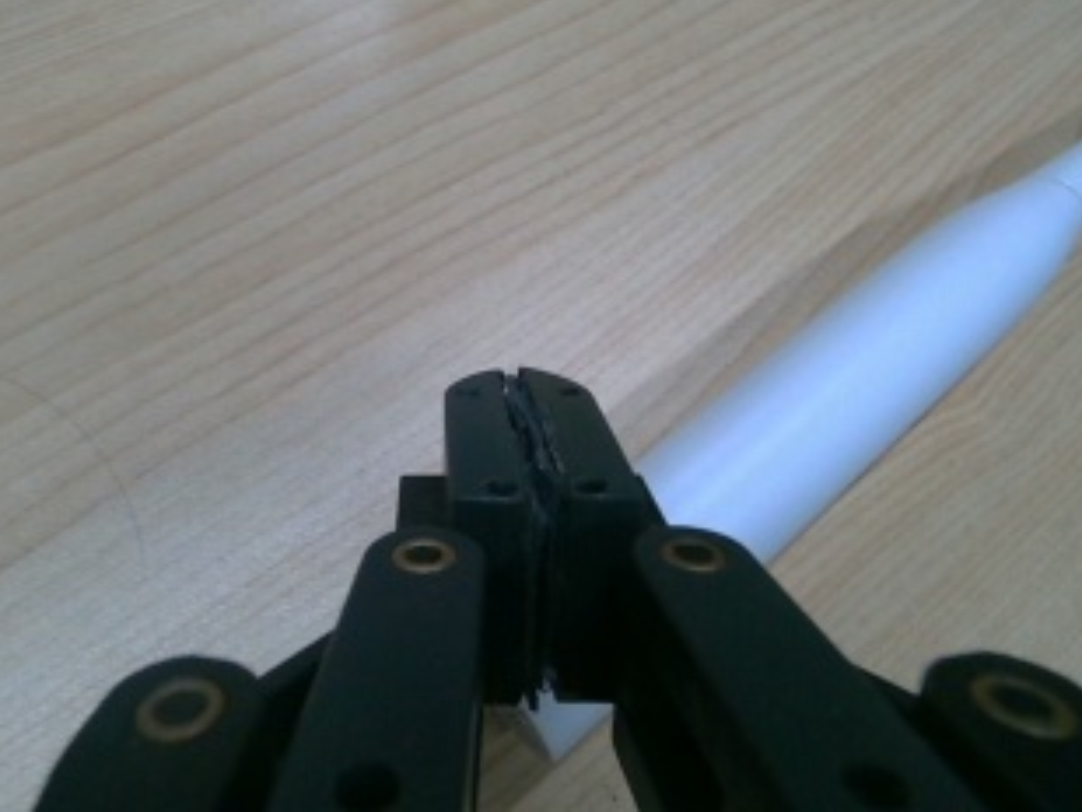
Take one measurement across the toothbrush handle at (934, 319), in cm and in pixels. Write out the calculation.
True size ≈ 2.5 cm
Edges: (890, 263), (971, 364)
Size in pixels = √((971 - 890)² + (364 - 263)²) = 129 px
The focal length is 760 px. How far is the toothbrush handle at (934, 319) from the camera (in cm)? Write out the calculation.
Depth = focal length × true size / size in pixels = 760 × 2.5 / 129 = 14.7 cm
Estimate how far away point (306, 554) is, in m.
0.129
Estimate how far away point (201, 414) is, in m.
0.137
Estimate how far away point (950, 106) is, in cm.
18.3
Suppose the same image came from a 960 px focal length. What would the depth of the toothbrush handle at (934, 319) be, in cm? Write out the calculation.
Depth = focal length × true size / size in pixels = 960 × 2.5 / 129 = 18.6 cm
